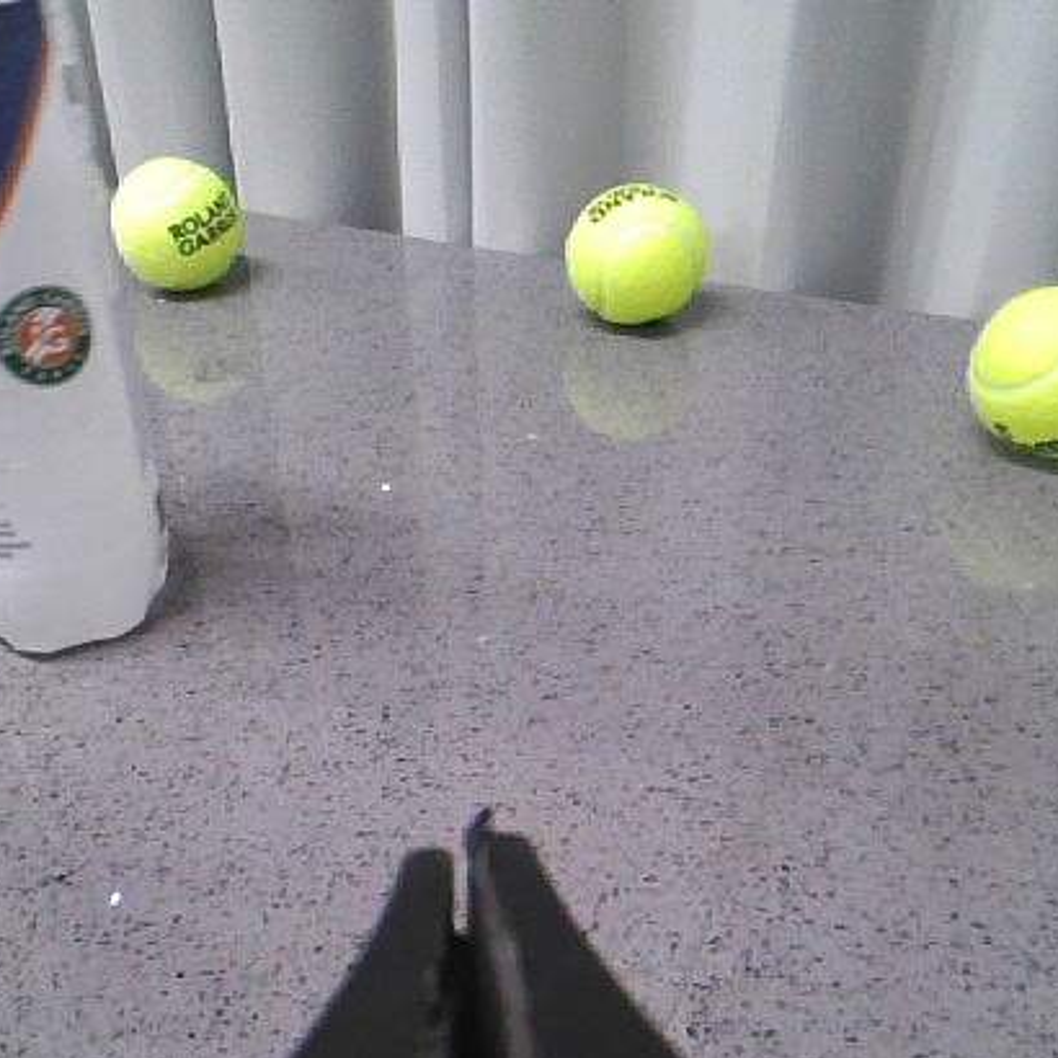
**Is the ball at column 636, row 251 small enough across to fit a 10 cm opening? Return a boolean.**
true

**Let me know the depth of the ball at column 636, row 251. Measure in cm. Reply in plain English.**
About 60.0 cm from the camera.

